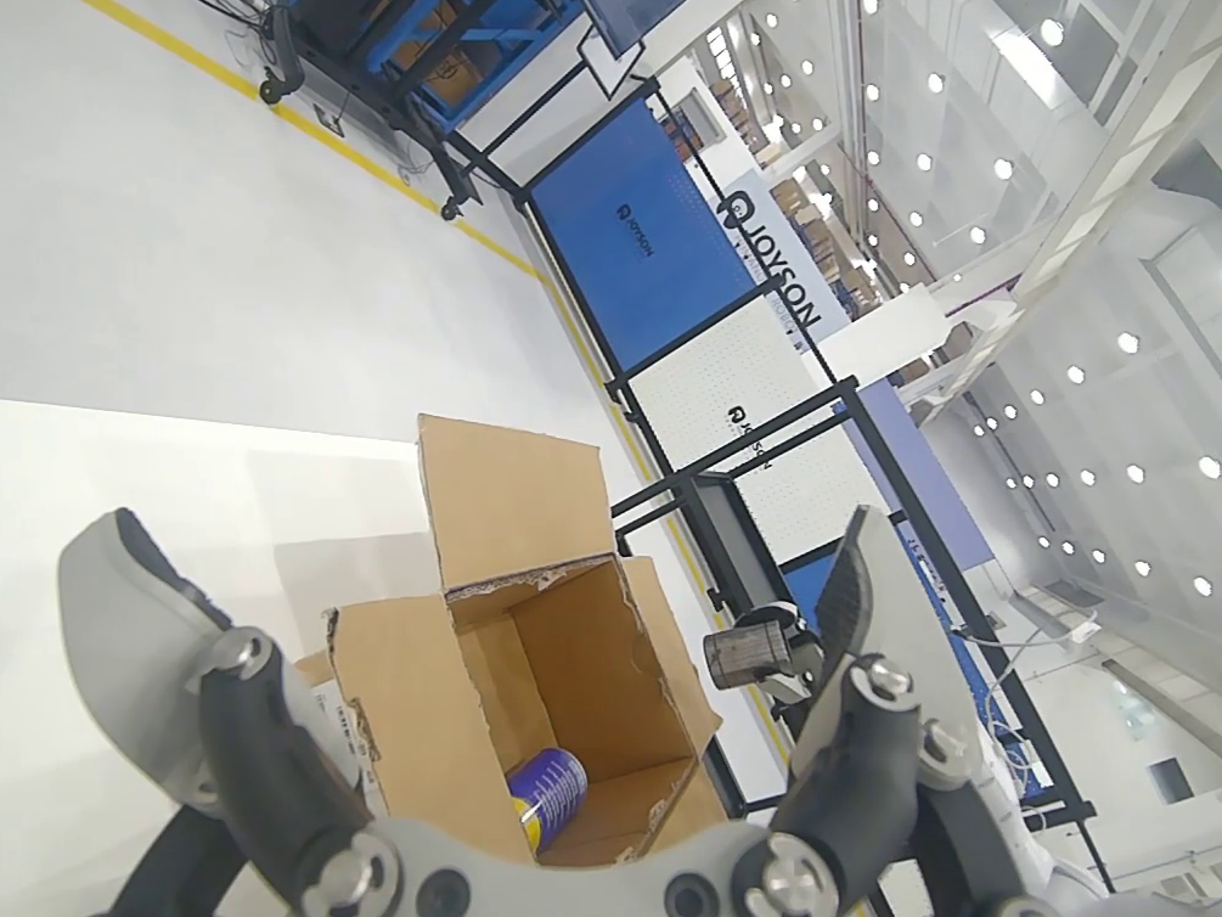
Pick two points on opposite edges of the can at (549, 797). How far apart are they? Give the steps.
Actual span ≈ 6.1 cm
Opposite edges: (526, 763), (566, 821)
Apparent span = √((566 - 526)² + (821 - 763)²) = 70 px
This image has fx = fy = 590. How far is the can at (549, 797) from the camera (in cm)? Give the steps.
Distance = focal length × actual span / apparent span = 590 × 6.1 / 70 = 51.4 cm
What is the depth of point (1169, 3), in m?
2.646
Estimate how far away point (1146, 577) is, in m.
4.959
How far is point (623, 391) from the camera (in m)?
3.543
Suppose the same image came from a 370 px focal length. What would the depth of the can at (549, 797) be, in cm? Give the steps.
Distance = focal length × actual span / apparent span = 370 × 6.1 / 70 = 32.2 cm
